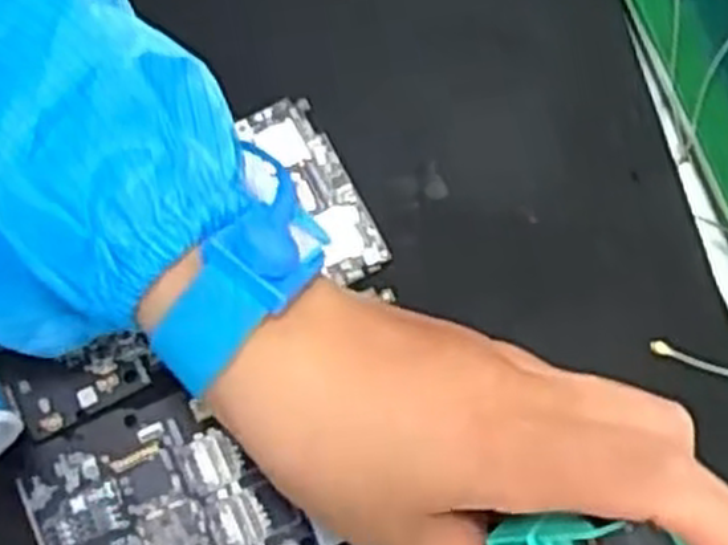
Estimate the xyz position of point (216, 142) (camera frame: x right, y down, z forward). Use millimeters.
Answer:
(-41, -36, 294)

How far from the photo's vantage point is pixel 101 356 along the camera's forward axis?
0.341 meters

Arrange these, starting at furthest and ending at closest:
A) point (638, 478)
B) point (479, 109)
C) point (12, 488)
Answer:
point (479, 109) → point (12, 488) → point (638, 478)

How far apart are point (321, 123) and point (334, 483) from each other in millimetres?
132

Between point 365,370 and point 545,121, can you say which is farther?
point 545,121

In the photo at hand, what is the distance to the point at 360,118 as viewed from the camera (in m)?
0.362

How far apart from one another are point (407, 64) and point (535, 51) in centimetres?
4.5

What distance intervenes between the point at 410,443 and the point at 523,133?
5.29 inches

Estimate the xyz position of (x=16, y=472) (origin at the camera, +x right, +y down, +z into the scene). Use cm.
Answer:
(-10.8, 6.2, 33.5)

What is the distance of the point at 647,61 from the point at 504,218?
0.270ft

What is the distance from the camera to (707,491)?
253mm

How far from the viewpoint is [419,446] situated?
0.902 ft

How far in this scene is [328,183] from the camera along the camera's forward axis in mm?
352

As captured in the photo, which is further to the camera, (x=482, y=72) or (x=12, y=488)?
(x=482, y=72)

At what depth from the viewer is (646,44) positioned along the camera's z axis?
1.246 feet

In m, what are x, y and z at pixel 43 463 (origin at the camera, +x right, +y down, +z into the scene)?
(-0.100, 0.059, 0.334)

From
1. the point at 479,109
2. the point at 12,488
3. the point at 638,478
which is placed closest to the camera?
the point at 638,478

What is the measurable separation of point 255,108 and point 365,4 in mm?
56

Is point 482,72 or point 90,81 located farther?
point 482,72

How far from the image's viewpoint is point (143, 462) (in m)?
0.335

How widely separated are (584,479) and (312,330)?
0.077 meters

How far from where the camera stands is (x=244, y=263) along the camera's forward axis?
272 mm

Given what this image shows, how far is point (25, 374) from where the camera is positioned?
0.338 metres
